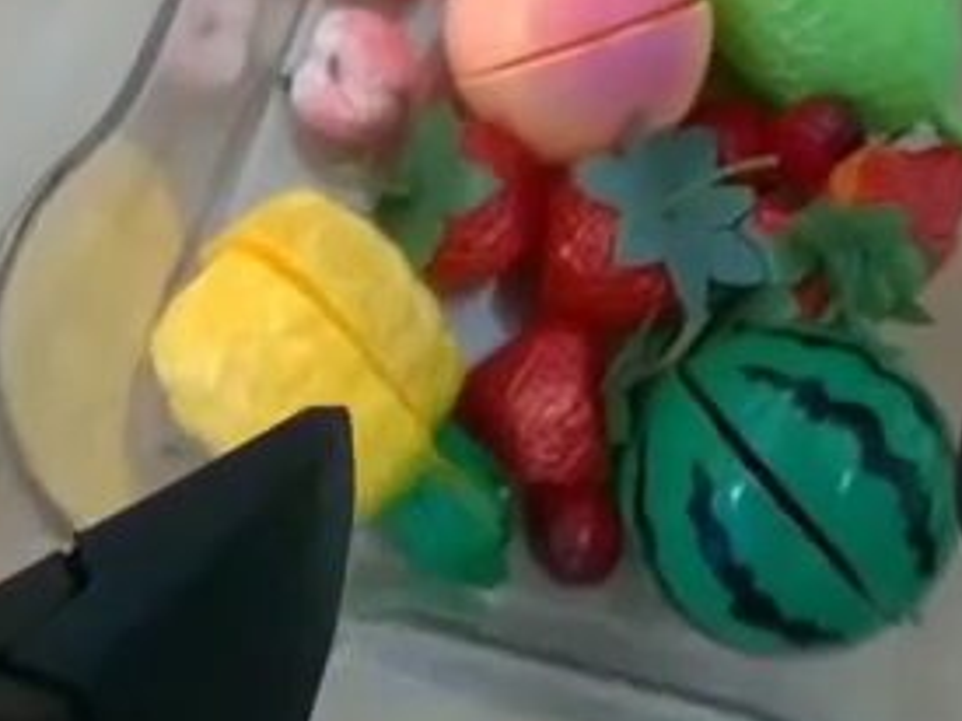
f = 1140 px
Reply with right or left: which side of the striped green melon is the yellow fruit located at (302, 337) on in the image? Left
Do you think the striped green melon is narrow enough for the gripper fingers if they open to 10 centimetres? Yes
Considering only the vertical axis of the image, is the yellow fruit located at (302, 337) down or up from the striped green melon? Up
